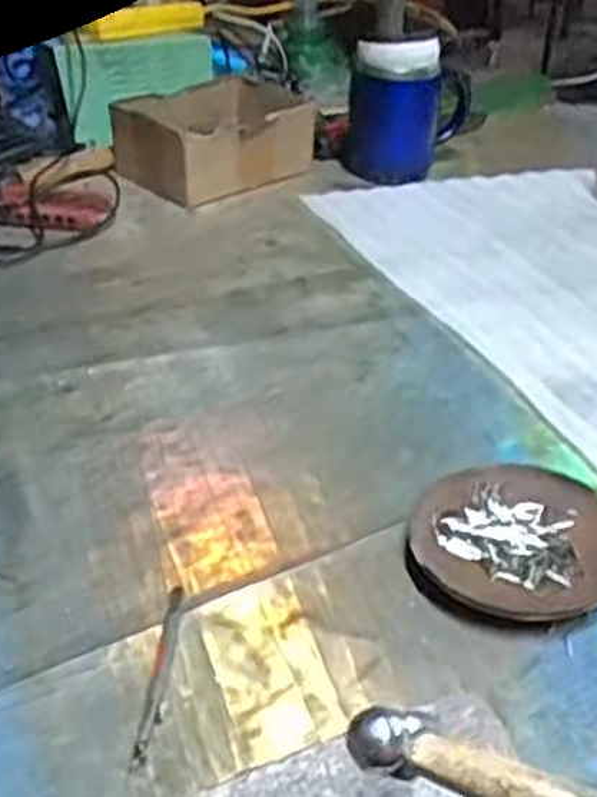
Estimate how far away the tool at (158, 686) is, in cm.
45.2
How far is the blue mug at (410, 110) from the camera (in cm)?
97.4
